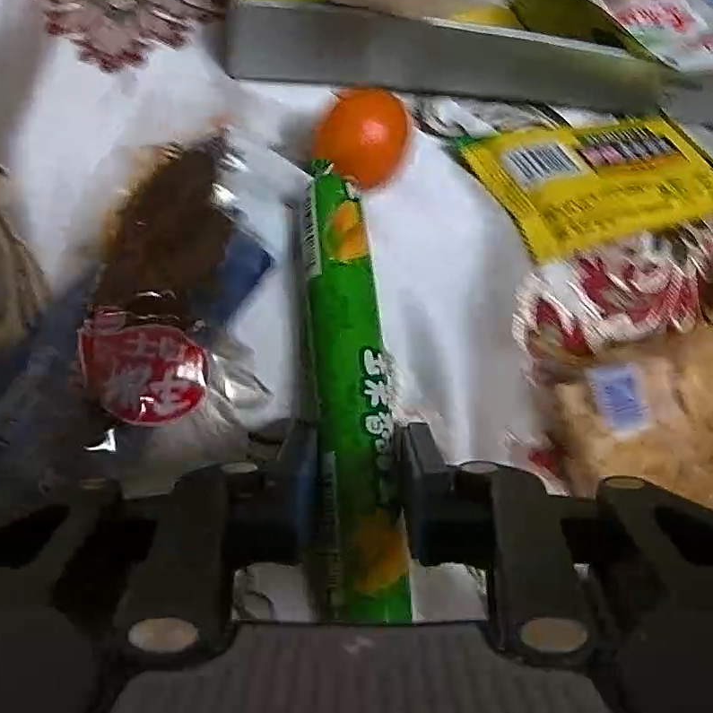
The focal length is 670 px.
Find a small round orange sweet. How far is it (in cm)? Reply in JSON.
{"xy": [361, 133], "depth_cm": 19.1}
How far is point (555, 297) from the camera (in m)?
0.201
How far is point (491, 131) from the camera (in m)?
0.239
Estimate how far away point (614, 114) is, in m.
0.261
